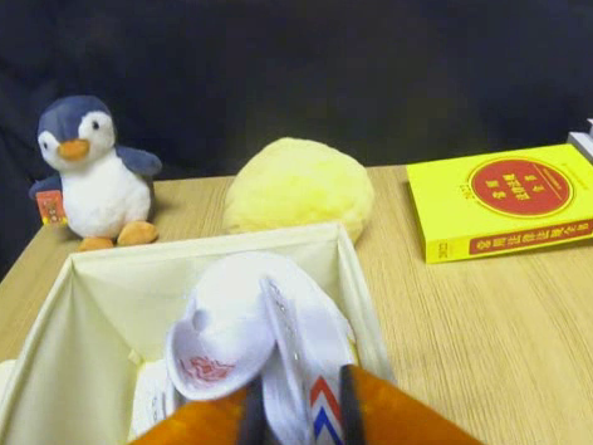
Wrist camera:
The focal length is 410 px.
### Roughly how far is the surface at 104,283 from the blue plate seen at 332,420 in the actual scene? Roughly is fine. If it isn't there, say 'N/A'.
N/A

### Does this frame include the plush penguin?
Yep

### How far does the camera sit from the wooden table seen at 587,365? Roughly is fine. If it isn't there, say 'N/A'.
11 inches

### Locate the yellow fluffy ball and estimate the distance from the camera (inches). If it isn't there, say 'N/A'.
300,186, 16 inches

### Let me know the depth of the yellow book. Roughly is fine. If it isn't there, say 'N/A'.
17 inches

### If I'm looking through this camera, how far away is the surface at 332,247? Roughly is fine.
10 inches

